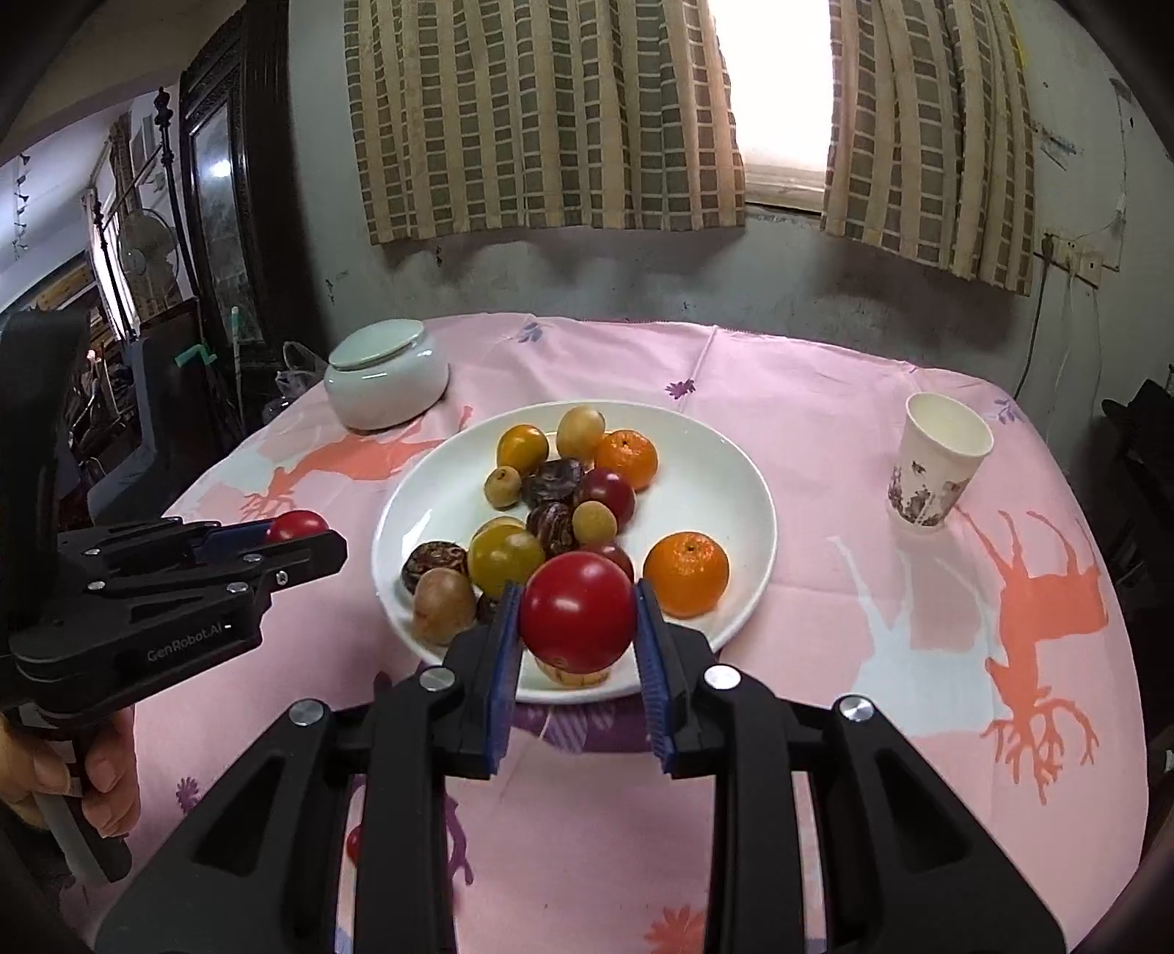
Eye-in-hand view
> position of the paper cup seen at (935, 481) wrt camera, x right, y down, z forward, units mm?
(230, 2, 228)
> Measured from the camera, what are the coordinates of the white ceramic jar along x right, y down, z forward? Please use mm.
(-187, -104, 402)
